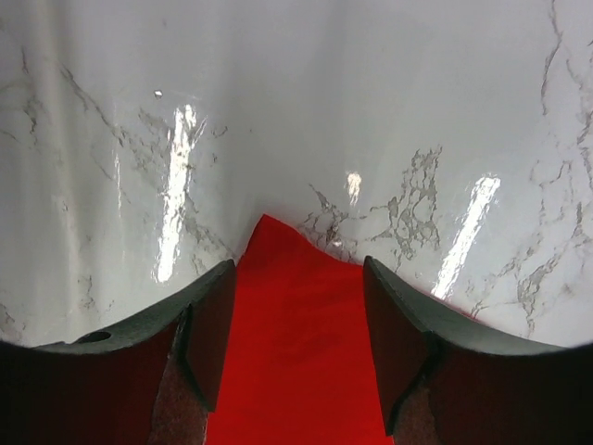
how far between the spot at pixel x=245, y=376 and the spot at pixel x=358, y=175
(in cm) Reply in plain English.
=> My estimate is 12.0 centimeters.
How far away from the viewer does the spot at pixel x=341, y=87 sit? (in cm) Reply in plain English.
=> Around 13.9 centimeters.
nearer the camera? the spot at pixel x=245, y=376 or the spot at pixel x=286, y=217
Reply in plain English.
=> That would be the spot at pixel x=286, y=217.
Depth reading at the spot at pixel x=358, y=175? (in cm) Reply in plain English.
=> The spot at pixel x=358, y=175 sits about 15.3 centimeters away.
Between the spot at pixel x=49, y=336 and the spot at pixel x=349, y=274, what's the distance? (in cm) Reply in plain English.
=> Roughly 14.6 centimeters.
